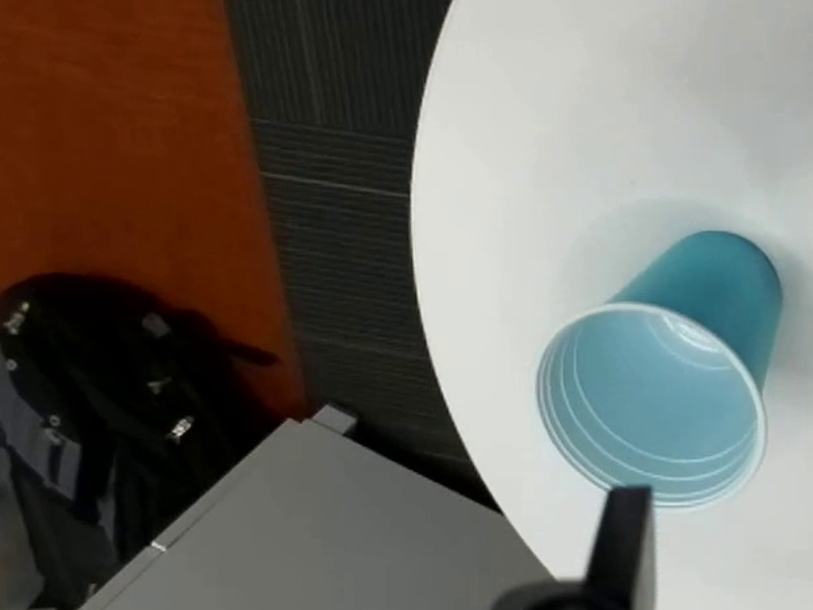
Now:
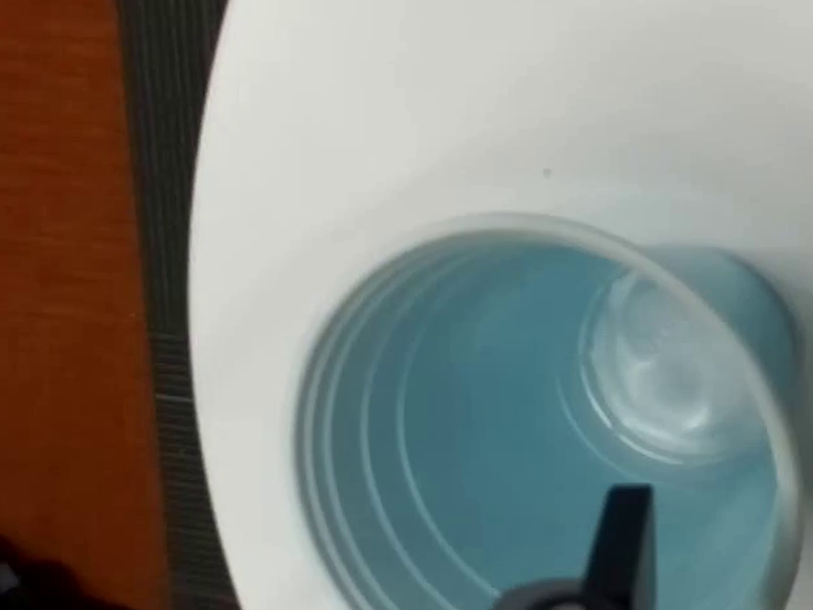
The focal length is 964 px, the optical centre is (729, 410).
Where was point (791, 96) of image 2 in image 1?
[778, 151]
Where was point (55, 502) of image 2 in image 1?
[187, 262]
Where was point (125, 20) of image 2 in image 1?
out of view
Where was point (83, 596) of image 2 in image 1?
[220, 338]
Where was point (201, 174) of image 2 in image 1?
[420, 174]
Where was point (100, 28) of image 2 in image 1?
out of view
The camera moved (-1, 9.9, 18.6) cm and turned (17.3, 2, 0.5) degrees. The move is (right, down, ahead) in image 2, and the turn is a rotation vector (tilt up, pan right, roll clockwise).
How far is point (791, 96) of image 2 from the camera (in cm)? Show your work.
Same point in image 1: (778, 151)
Lens distortion: small
Corrected for the turn = (778, 151) rotated by (-17.3, -2, -0.5) degrees = (742, 448)
Disparity in y = 448 - 96 = 352 px
Pixels from centre = 448 - 410 = 38 px
Depth = (focal length * move down - pixels from centre * move ahead) / disparity = (964 * 9.9 - 38 * 18.6) / 352 = (9543.6 - 706.8) / 352 = 8836.8 / 352 = 25.1 cm
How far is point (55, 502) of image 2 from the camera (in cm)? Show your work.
Same point in image 1: (187, 262)
Lens distortion: small
Corrected for the turn = (187, 262) rotated by (-17.3, -2, -0.5) degrees = (142, 560)
Disparity in x = 142 - 55 = 87 px
Pixels from centre = 142 - 729 = -587 px
Depth = (focal length * move right - pixels from centre * move ahead) / disparity = (964 * (-1) - (-587) * 18.6) / 87 = (-964 - (-10918.2)) / 87 = 9954.2 / 87 = 114.4 cm
